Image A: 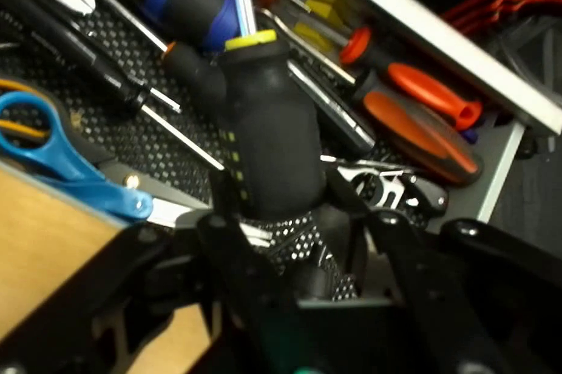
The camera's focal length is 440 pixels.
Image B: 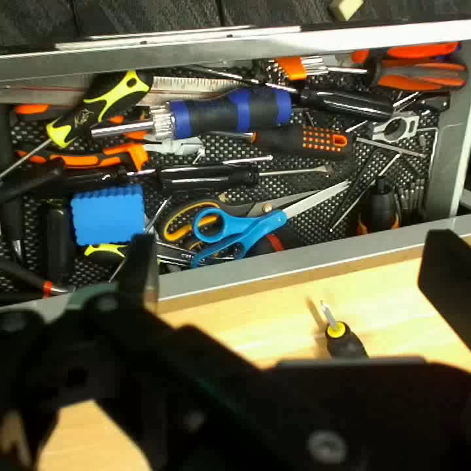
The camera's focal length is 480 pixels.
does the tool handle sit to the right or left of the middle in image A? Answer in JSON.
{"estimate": "right"}
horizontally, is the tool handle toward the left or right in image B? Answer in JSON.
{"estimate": "left"}
